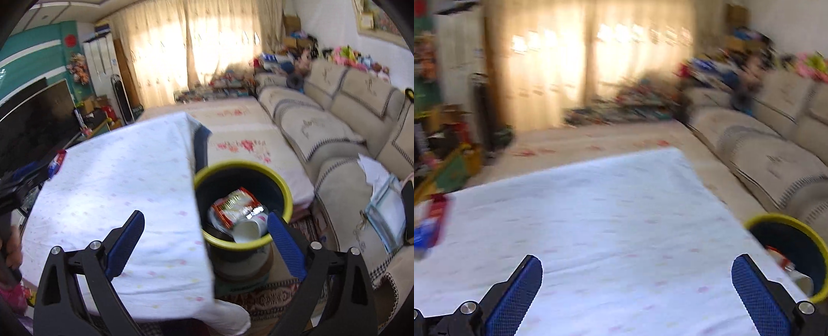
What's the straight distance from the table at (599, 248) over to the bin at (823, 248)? The straight-line distance between the table at (599, 248) and the bin at (823, 248) is 436 mm.
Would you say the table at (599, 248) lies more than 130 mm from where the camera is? Yes
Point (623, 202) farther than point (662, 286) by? The camera's distance to point (623, 202) is greater than its distance to point (662, 286) by 149 mm.
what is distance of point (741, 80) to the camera From the lens, point (741, 80) is about 2032 mm away.
